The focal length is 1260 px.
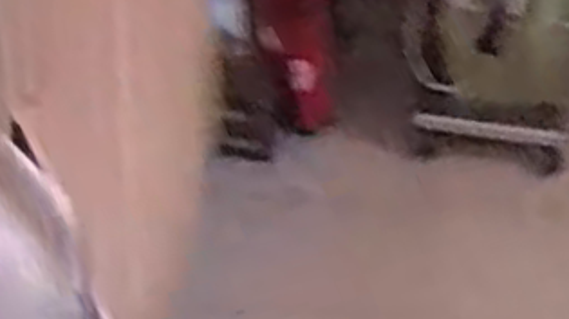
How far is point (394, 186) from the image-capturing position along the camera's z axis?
215.4 centimetres

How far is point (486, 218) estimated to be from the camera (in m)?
2.085

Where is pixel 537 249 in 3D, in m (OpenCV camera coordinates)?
(0.407, 0.145, 2.006)

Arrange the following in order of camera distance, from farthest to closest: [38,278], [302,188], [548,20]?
1. [302,188]
2. [548,20]
3. [38,278]

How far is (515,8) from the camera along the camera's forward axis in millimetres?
1939

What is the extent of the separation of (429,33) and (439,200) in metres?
0.288

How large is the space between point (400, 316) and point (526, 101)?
0.438 metres

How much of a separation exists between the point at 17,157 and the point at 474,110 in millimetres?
1420

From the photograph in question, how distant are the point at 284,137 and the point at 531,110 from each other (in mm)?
423

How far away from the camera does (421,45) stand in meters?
2.098

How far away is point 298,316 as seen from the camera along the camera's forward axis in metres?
1.921

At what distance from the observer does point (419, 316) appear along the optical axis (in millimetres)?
1937

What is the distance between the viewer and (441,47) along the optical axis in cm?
206.9

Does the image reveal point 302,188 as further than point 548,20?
Yes

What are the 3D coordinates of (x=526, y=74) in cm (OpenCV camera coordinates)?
(39.8, -13.9, 204.8)

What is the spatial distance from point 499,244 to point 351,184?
277 millimetres

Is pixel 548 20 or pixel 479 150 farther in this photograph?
pixel 479 150

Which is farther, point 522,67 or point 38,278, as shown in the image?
point 522,67

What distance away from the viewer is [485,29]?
1.978 m

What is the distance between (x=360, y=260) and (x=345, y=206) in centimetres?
12.9

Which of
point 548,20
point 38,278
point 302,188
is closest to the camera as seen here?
point 38,278

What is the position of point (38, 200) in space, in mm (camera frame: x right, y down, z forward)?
(-157, 27, 819)

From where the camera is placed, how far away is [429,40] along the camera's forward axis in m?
2.090
